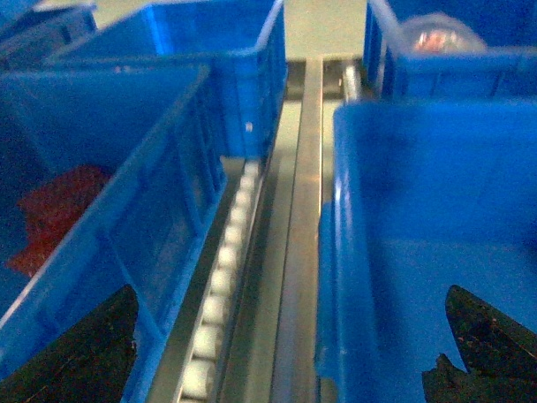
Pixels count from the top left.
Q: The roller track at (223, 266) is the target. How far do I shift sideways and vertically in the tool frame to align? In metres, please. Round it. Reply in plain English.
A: The in-plane displacement from the gripper axis to the roller track at (223, 266) amounts to 0.05 meters left and 0.19 meters down.
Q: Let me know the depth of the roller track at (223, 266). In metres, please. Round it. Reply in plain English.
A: By my estimate, the roller track at (223, 266) is 0.42 meters from the camera.
